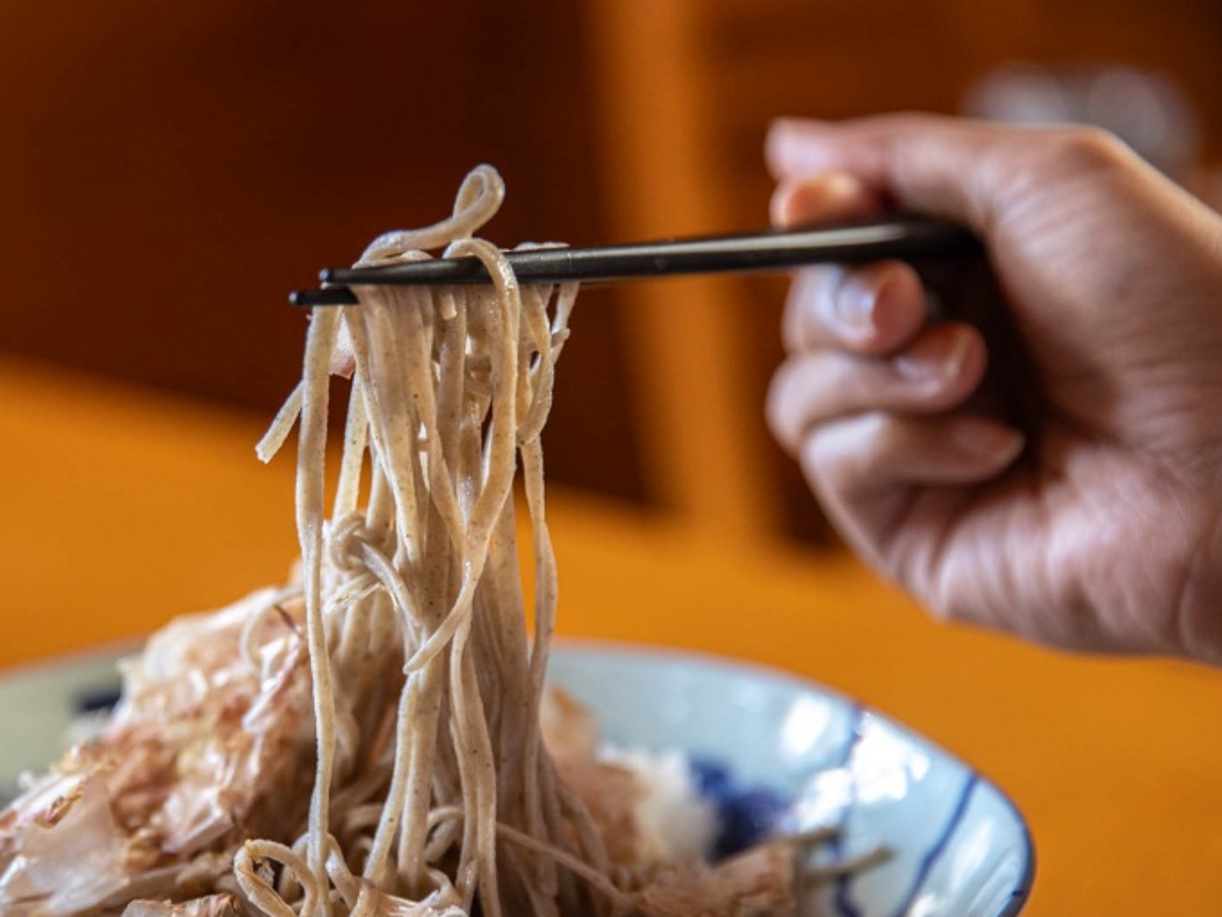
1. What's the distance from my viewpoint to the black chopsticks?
Looks like 22.1 in.
